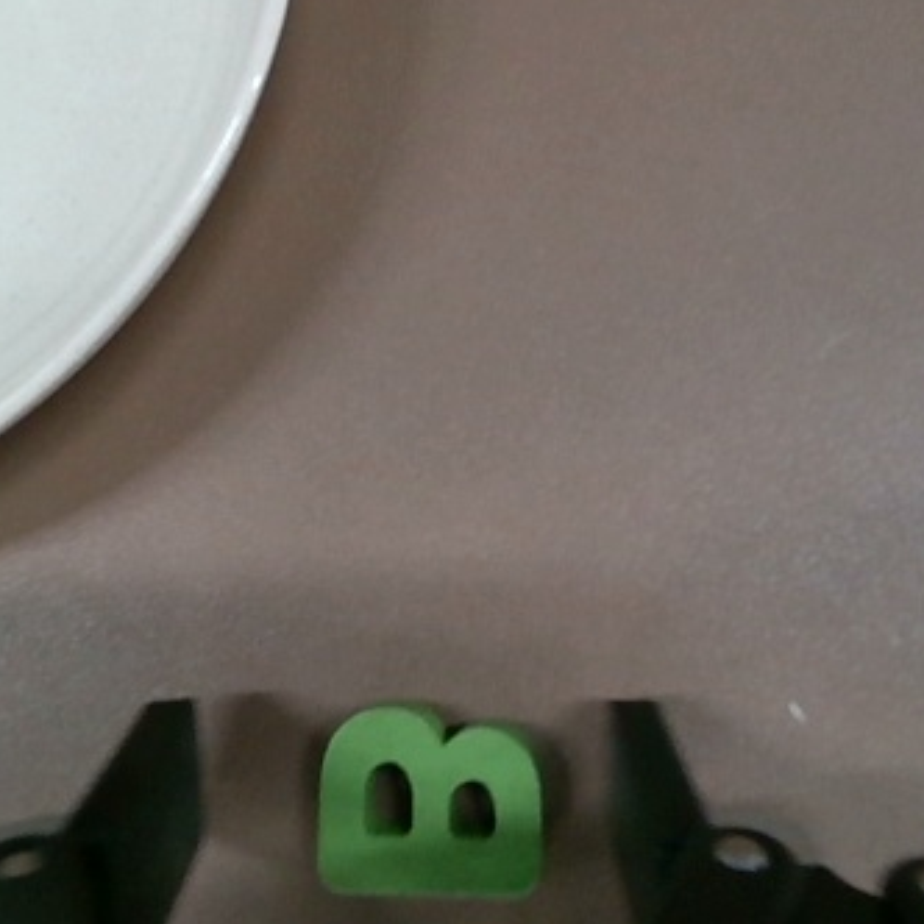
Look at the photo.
The real width of the green letter is roughly 31 mm.
By my estimate, the green letter is 151 mm from the camera.
